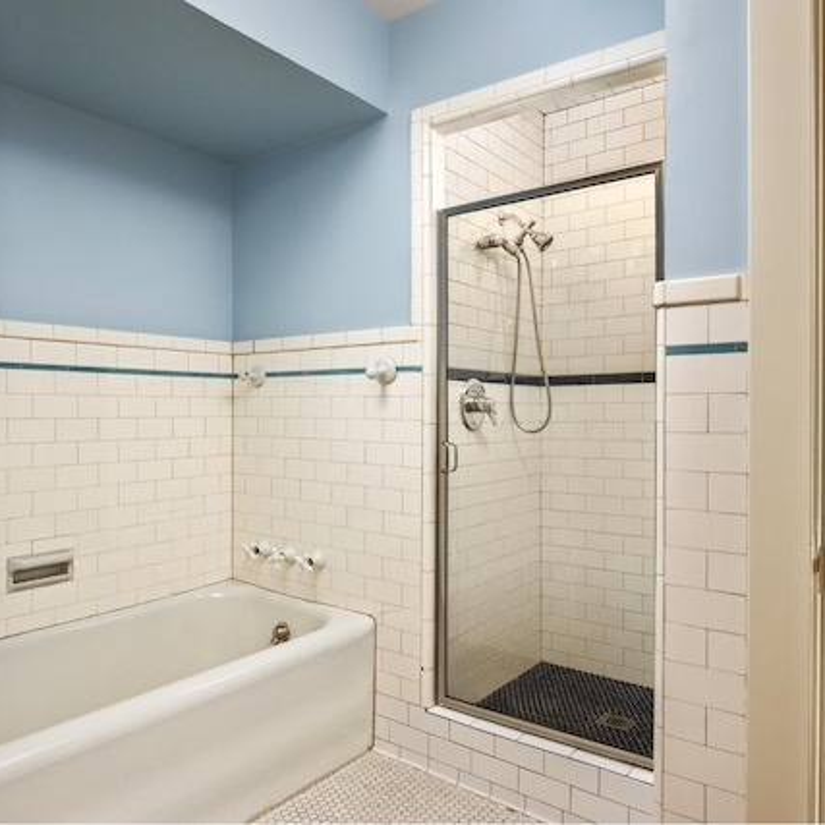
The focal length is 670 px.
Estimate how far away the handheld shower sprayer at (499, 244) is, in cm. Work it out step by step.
Edge pixels: (476, 240), (522, 248)
True size ≈ 18.7 cm
Apparent size = √((522 - 476)² + (248 - 240)²) = 47 px
Depth = focal length × true size / apparent size = 670 × 18.7 / 47 = 266.6 cm
